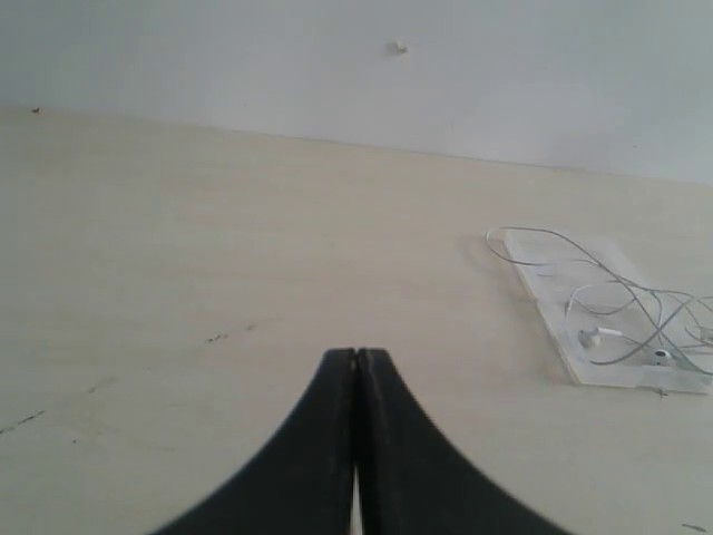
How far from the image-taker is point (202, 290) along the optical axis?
0.408 metres

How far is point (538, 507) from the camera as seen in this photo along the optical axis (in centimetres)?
30.5

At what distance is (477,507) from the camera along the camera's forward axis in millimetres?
64

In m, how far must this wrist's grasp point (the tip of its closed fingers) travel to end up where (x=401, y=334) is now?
0.288

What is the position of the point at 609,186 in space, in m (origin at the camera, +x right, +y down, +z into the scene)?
(0.326, -0.072, 0.705)

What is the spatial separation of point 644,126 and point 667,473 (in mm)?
495

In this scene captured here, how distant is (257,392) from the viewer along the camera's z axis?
338 mm

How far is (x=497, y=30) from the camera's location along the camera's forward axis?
617mm

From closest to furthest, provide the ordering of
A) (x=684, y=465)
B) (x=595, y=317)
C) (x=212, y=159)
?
1. (x=684, y=465)
2. (x=595, y=317)
3. (x=212, y=159)

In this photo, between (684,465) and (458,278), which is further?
(458,278)

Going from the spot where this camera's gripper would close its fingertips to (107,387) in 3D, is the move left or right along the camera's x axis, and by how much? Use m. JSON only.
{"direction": "left", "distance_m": 0.146}

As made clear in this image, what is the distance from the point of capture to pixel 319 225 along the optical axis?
510 mm

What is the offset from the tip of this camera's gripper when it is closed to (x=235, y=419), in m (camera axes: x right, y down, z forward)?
(-0.070, 0.071, 0.200)

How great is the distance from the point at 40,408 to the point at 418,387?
223 millimetres

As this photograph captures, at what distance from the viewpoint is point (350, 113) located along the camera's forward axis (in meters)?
0.659

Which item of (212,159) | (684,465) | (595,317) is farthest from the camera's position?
(212,159)

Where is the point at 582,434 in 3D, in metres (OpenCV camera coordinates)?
(0.146, 0.123, 0.355)

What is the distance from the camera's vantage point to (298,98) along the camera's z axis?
0.643m

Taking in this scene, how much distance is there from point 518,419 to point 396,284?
0.473ft

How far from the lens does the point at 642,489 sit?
32.7 centimetres

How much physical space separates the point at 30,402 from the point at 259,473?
0.968 feet

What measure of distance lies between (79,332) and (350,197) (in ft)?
0.954

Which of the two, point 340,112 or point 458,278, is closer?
point 458,278

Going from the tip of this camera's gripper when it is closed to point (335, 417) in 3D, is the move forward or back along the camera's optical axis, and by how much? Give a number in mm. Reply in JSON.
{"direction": "back", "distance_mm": 33}

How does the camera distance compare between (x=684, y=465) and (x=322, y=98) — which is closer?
(x=684, y=465)

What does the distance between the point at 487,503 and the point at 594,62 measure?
68.4 centimetres

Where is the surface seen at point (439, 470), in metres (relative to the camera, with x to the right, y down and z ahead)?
(0.011, 0.030, 0.073)
